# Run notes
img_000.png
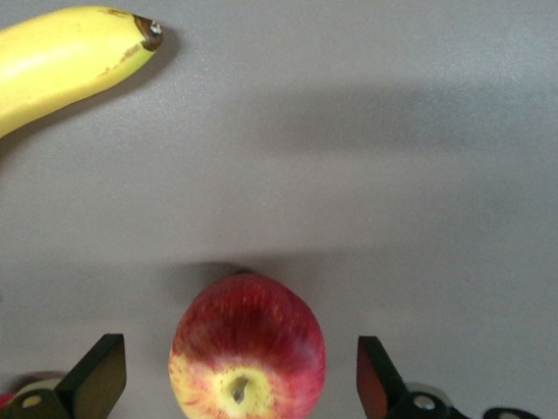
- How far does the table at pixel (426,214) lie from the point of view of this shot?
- 216 millimeters
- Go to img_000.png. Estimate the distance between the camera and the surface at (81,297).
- 226 millimeters
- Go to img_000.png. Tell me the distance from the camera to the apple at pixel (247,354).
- 165 millimeters
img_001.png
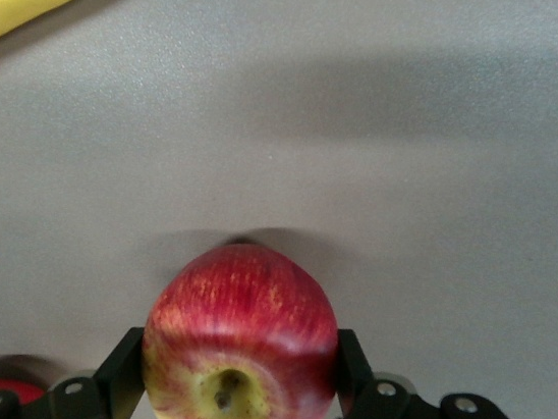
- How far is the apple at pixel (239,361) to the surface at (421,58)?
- 129 millimeters
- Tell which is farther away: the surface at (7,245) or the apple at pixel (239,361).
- The surface at (7,245)
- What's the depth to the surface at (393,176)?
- 169 millimeters
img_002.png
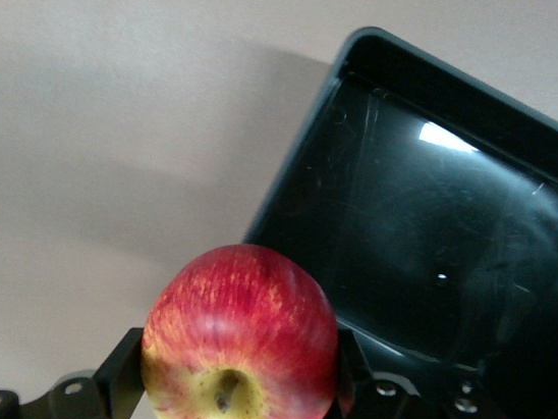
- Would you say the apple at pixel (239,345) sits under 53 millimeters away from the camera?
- No
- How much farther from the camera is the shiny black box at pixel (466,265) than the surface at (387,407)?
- 220 millimeters
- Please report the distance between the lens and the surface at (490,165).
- 305 millimeters
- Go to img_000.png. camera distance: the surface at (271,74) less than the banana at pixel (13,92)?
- No
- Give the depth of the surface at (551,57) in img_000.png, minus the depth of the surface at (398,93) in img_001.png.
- 38 millimeters
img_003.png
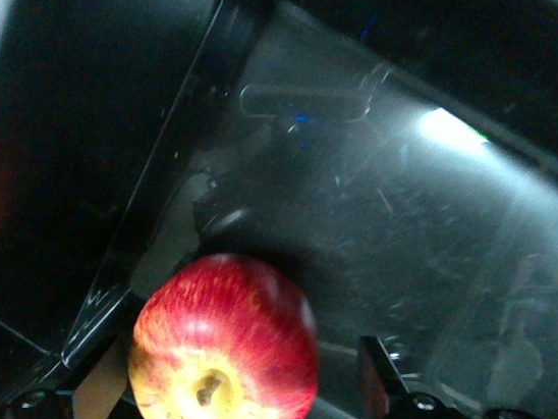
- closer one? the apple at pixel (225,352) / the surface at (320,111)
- The apple at pixel (225,352)
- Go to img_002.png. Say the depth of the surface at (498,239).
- 318 millimeters
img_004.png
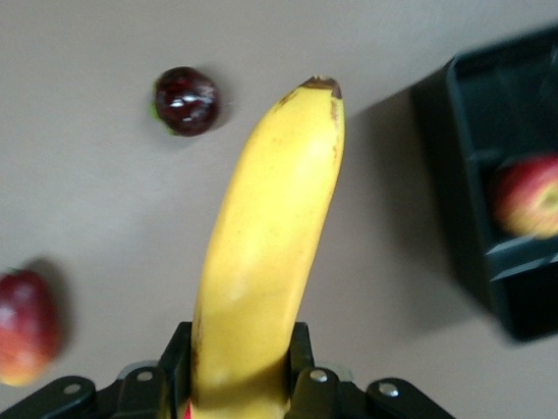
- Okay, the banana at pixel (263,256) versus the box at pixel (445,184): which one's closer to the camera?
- The banana
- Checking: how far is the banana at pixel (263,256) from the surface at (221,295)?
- 20 millimeters
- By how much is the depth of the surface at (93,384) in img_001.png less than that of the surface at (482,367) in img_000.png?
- 129 millimeters
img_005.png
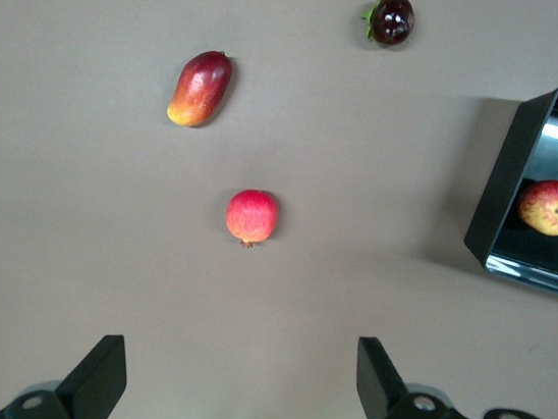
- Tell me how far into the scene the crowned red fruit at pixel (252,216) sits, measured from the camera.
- 564 millimeters
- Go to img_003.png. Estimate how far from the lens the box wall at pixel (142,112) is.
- 151 millimeters
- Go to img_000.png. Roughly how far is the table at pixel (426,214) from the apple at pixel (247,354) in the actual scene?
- 121 millimeters
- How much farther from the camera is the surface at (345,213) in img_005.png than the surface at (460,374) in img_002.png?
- 270 millimeters
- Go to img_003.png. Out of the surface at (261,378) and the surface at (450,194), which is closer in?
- The surface at (261,378)
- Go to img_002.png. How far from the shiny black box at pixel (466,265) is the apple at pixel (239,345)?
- 260 millimeters
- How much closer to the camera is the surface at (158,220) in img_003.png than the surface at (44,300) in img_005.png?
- 515 millimeters
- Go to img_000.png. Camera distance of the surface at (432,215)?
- 216 millimeters
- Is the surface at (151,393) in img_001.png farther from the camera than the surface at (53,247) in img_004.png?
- No
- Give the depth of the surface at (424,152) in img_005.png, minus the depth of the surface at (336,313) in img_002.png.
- 246 millimeters
